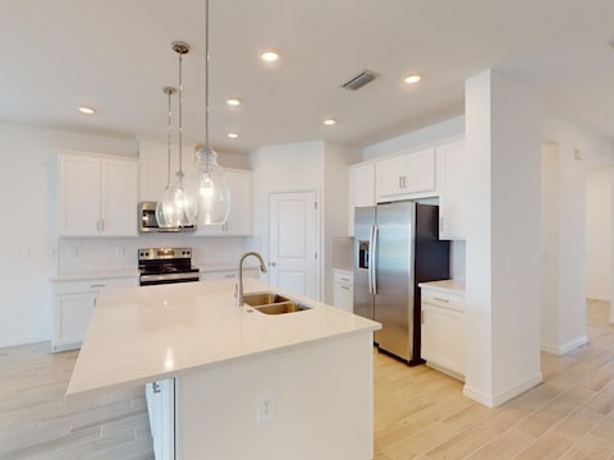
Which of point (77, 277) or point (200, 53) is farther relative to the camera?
point (77, 277)

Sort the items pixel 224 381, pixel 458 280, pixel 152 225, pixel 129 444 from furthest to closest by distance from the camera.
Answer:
1. pixel 152 225
2. pixel 458 280
3. pixel 129 444
4. pixel 224 381

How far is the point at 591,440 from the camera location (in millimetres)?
2236

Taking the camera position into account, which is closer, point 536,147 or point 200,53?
point 200,53

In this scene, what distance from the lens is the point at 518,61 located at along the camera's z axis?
2518 mm

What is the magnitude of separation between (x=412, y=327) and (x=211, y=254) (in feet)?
10.3

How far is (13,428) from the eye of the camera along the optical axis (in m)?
2.27

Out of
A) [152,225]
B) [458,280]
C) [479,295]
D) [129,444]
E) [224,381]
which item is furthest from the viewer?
[152,225]

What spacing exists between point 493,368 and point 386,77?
249 centimetres

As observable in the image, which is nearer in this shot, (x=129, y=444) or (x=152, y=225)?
(x=129, y=444)

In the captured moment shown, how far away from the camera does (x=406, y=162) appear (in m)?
3.85

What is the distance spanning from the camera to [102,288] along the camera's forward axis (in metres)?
3.91

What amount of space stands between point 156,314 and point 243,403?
0.88m

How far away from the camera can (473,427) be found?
2.36 m

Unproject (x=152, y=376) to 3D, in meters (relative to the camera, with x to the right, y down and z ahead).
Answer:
(-0.59, 0.56, 1.25)

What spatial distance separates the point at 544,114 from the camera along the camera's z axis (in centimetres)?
352

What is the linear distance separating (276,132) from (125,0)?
8.30ft

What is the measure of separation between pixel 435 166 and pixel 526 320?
1.66 metres

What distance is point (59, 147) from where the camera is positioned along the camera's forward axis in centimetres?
412

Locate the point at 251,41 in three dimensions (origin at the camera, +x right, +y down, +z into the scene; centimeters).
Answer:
(-38, -126, 222)

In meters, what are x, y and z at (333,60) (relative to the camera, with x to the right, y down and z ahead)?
(0.19, -1.26, 2.48)

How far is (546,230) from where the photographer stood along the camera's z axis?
3.83 m

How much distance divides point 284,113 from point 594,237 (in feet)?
22.0
